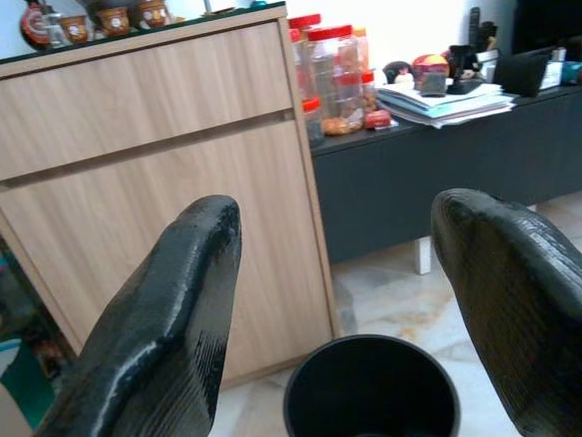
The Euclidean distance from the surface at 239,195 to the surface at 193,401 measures 75.0 cm.
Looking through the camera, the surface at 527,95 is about 108.1 cm away.
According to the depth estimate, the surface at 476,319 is 8.2 cm from the camera.
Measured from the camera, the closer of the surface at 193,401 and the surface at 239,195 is the surface at 193,401.
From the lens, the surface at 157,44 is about 65.3 cm away.
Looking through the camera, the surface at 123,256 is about 80.3 cm away.
